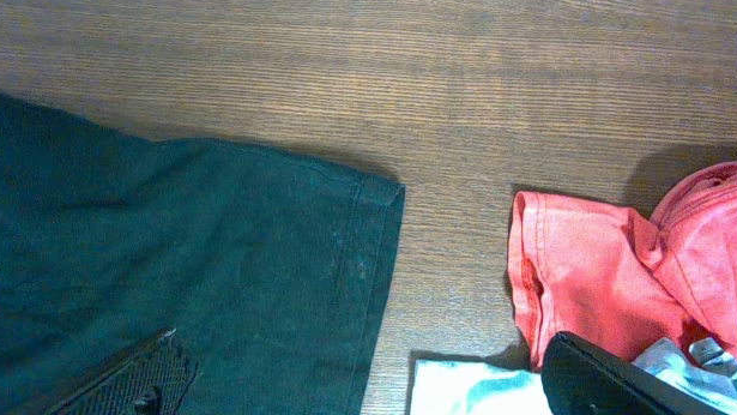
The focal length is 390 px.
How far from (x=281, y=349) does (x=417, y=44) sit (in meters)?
0.226

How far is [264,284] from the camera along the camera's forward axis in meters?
0.247

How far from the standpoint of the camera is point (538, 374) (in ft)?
0.803

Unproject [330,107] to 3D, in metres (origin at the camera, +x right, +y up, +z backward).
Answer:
(-0.026, 0.068, -0.265)

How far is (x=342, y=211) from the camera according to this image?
25.4 centimetres

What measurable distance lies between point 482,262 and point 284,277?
131 millimetres

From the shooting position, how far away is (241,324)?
9.61 inches

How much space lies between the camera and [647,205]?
10.89 inches

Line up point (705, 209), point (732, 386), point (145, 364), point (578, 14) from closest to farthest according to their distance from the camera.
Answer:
point (145, 364)
point (732, 386)
point (705, 209)
point (578, 14)

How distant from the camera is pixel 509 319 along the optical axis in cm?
26.0

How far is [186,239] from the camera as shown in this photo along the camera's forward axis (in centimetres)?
24.5

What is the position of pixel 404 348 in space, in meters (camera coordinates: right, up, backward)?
(0.023, -0.092, -0.252)

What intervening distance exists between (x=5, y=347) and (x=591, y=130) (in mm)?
409

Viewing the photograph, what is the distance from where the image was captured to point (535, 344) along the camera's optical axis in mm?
250

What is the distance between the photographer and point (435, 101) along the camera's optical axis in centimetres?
27.2

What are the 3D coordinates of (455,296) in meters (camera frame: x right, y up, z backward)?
(0.058, -0.059, -0.258)

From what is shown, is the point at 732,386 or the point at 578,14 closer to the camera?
the point at 732,386

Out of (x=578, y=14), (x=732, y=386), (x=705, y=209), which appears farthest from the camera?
(x=578, y=14)

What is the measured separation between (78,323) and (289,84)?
0.202 metres

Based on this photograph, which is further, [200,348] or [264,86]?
[264,86]

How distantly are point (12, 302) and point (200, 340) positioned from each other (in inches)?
4.62

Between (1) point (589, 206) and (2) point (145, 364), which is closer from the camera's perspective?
(2) point (145, 364)

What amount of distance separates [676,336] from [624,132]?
142 mm
